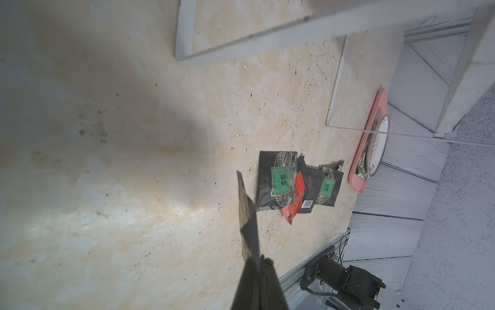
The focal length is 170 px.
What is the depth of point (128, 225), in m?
0.132
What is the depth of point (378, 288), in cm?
40.4
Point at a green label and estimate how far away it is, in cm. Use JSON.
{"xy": [281, 172], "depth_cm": 25.2}
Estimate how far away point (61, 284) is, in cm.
11.2
